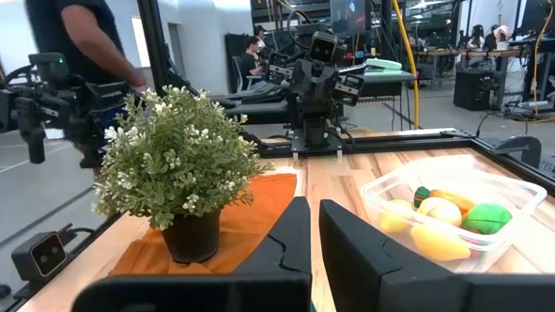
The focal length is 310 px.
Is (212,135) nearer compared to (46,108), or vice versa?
(212,135)

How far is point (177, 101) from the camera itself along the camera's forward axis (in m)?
0.34

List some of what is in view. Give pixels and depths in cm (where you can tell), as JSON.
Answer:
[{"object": "tupperware", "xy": [516, 199], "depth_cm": 38.7}, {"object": "person", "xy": [74, 25]}]

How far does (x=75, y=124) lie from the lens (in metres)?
0.73

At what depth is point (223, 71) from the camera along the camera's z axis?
532.3 cm

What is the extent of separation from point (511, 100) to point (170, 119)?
4998mm

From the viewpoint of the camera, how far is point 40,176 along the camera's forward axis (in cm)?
325.8

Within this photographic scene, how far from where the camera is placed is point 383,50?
1.05 metres

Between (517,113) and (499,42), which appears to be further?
(499,42)

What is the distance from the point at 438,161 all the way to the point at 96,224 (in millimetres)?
684

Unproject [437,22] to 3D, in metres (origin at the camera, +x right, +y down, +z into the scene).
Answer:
(2.529, -2.118, 4.802)

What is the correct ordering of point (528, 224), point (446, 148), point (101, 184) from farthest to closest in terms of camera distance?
point (446, 148) → point (528, 224) → point (101, 184)

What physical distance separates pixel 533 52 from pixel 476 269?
4.60 meters

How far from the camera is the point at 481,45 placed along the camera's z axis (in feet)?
14.40

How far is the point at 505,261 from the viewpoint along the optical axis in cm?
35.1

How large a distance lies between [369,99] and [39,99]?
0.94m

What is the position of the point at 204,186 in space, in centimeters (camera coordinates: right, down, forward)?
(-7.6, 3.2, 31.8)

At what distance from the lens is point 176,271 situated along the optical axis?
0.36m
